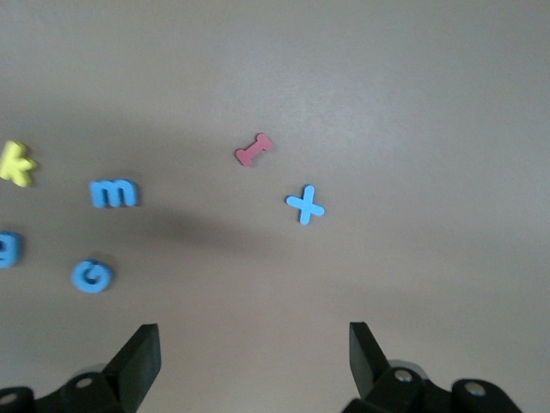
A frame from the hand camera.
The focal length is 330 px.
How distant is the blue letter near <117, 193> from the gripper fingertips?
Approximately 21.1 cm
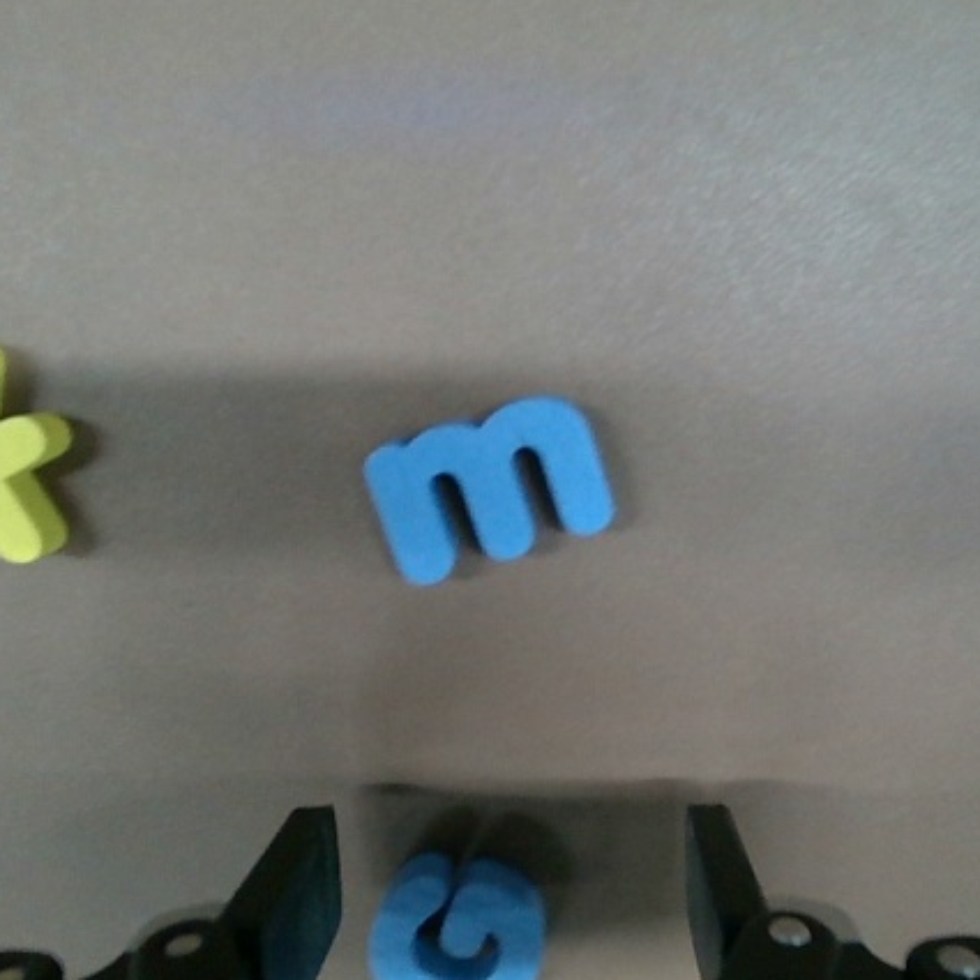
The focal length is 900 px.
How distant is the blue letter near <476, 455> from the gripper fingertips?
Approximately 7.2 cm
